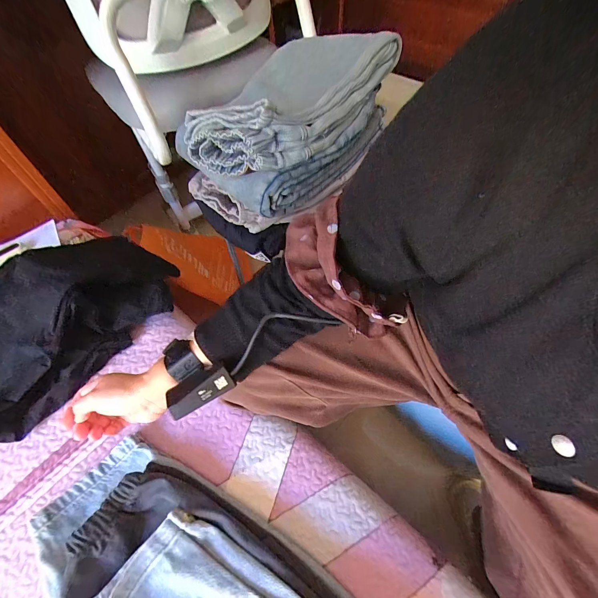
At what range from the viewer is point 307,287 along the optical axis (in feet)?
0.885

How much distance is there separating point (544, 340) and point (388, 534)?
35.4 centimetres

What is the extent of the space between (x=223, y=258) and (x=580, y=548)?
968 millimetres

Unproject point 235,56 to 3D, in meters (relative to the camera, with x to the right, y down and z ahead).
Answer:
(-0.121, -0.463, 0.584)

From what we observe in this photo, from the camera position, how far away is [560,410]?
8.09 inches

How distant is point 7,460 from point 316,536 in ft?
1.490

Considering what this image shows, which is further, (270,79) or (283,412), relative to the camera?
(270,79)

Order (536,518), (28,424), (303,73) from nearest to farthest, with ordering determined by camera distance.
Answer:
(536,518)
(28,424)
(303,73)

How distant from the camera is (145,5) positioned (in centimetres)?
55.4

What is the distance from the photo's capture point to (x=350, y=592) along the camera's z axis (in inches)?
14.19

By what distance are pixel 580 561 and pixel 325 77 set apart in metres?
0.730

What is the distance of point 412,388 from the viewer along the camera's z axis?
1.413 ft

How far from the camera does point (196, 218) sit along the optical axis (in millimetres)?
1086

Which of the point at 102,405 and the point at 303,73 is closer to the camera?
the point at 102,405

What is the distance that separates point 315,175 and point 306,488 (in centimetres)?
45.6

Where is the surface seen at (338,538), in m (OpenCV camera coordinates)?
(0.051, 0.309, 0.395)

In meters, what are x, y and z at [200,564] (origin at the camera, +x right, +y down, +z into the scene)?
(-0.110, 0.298, 0.343)

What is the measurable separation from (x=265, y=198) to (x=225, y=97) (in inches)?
16.38

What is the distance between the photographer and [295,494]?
42.3 cm

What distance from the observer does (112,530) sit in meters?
0.362

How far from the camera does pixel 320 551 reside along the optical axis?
38.5cm

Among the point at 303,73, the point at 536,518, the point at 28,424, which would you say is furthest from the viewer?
the point at 303,73
